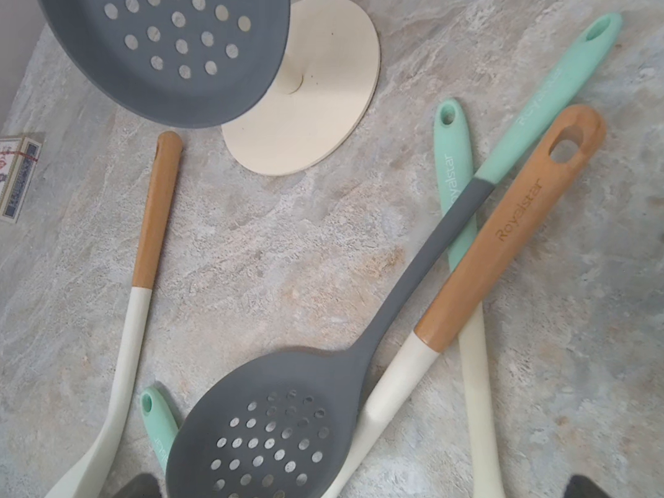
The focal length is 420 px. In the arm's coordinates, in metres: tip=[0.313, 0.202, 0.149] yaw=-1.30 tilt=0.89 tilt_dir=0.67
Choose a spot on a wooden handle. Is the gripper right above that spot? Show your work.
Wooden handle: at (543, 178)
Going straight down, the gripper lands at: (473, 448)
Gap right in the picture: about 0.047 m
Gap up in the picture: about 0.110 m
Picture right, in the arm's axes = (cos(yaw), sin(yaw)) = (cos(-1.30), sin(-1.30)) = (0.267, -0.964)
Picture up, in the arm's axes = (-sin(yaw), cos(yaw)) = (0.964, 0.267)
Move = gap right * picture right + gap up * picture up = 0.047 * (0.267, -0.964) + 0.110 * (0.964, 0.267) = (0.119, -0.016) m
Goal = tip + move = (0.313, 0.202) + (0.119, -0.016) = (0.432, 0.186) m
Length of the move = sqrt(0.119^2 + (-0.016)^2) = 0.120 m
Lined up (within 0.02 m)? 0.120 >= 0.02, so no
